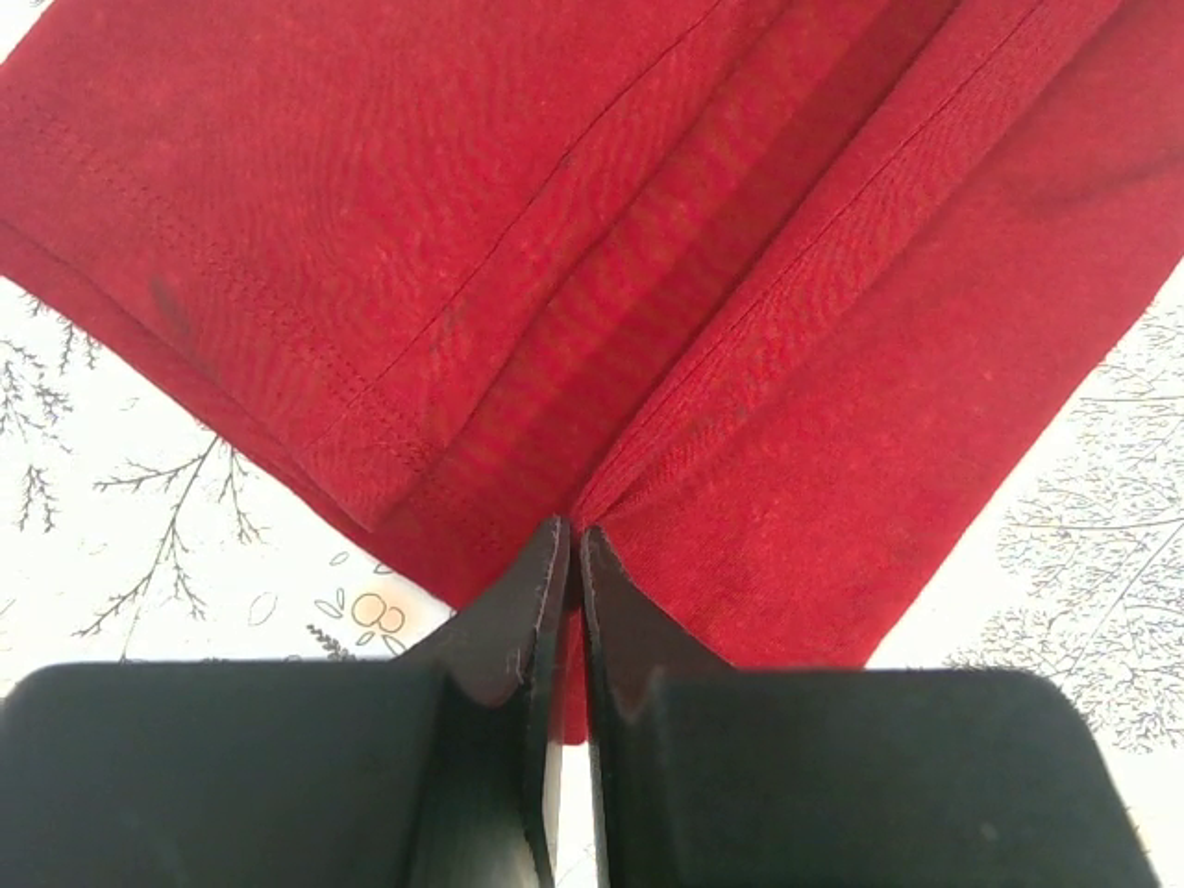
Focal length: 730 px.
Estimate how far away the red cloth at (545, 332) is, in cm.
18.0
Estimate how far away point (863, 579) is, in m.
0.18
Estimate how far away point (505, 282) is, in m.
0.17
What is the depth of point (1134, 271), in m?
0.18
